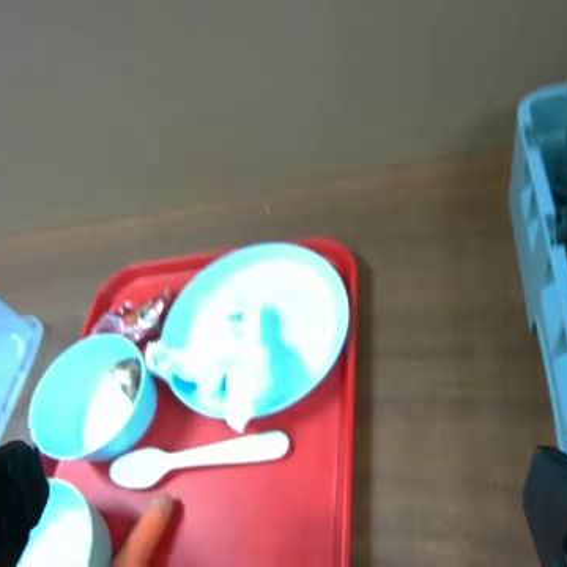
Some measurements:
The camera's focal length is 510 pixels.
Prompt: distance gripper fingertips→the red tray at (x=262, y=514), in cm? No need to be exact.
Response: ~33 cm

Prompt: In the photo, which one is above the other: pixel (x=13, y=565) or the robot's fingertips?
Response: the robot's fingertips

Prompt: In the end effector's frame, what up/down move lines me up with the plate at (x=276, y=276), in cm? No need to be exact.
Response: down by 14 cm

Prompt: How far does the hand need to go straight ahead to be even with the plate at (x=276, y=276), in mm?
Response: ~395 mm

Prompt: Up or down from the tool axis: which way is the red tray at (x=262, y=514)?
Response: down

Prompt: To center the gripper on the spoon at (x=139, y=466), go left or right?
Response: left

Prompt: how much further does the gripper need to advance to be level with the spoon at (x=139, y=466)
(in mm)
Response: ~258 mm

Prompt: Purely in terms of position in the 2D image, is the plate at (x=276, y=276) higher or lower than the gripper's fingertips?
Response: higher

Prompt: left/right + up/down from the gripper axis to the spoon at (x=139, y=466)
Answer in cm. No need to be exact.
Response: left by 12 cm, down by 25 cm

